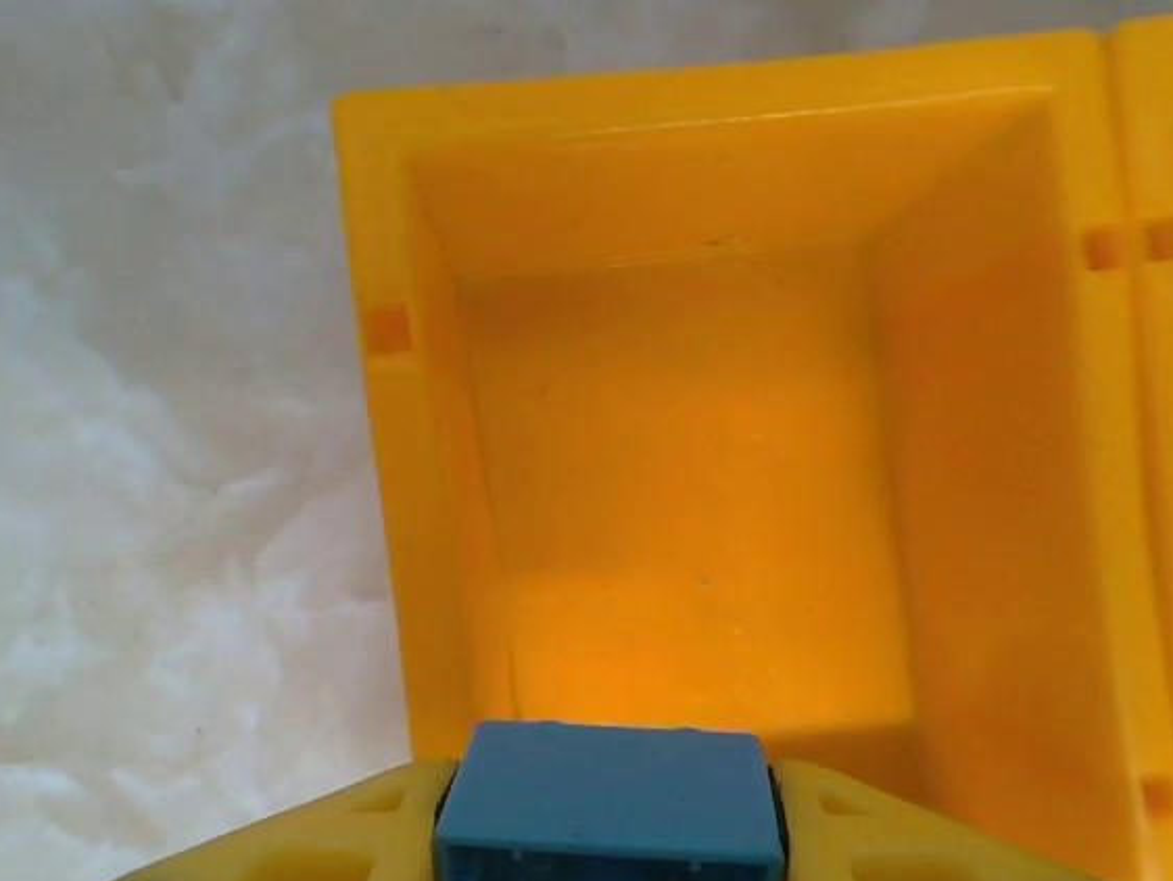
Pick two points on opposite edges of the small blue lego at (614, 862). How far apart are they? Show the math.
Real size ≈ 2.9 cm
Edge pixels: (437, 862), (785, 862)
Size in pixels = 785 − 437 = 348 px
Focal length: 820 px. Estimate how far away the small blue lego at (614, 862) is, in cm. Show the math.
Distance from the camera = focal length × real size / size in pixels = 820 × 2.9 / 348 = 6.8 cm
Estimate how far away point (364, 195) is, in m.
0.119
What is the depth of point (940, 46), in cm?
12.5
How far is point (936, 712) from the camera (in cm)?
19.5
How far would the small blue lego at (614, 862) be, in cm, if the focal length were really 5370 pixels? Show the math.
Distance from the camera = focal length × real size / size in pixels = 5370 × 2.9 / 348 = 44.8 cm
